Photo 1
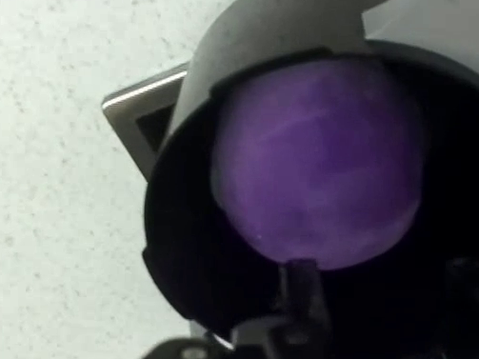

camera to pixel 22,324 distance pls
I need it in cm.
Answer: Approximately 36.0 centimetres.
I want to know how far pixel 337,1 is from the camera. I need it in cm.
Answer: Roughly 19.1 centimetres from the viewpoint.
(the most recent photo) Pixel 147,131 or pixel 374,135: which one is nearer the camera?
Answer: Pixel 374,135 is nearer the lens.
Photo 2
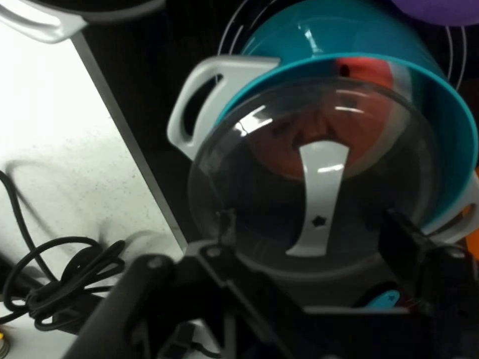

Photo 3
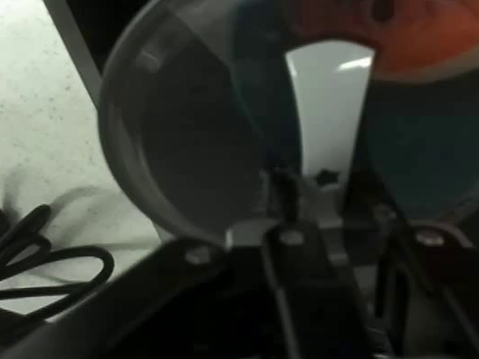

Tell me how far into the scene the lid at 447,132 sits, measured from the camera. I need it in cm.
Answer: Roughly 16.5 centimetres from the viewpoint.
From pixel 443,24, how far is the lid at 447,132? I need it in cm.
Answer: Estimated: 3.1 centimetres.
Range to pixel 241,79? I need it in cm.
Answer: Close to 15.2 centimetres.
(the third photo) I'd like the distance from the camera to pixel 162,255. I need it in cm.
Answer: Roughly 12.1 centimetres.
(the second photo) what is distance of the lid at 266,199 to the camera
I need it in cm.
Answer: Estimated at 15.8 centimetres.
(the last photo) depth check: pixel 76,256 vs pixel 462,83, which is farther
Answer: The farther one is pixel 76,256.
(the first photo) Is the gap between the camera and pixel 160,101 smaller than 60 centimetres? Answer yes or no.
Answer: Yes.
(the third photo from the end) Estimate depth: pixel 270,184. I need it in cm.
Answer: The camera is 21.3 centimetres from pixel 270,184.
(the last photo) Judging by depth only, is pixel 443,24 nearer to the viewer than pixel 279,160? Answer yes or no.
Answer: Yes.
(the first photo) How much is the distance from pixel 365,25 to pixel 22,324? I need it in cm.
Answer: About 25.9 centimetres, straight-line.
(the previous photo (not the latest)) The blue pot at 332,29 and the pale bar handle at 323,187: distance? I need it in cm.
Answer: Approximately 6.1 centimetres.
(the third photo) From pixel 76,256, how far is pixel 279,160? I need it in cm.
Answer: They're about 24.4 centimetres apart.
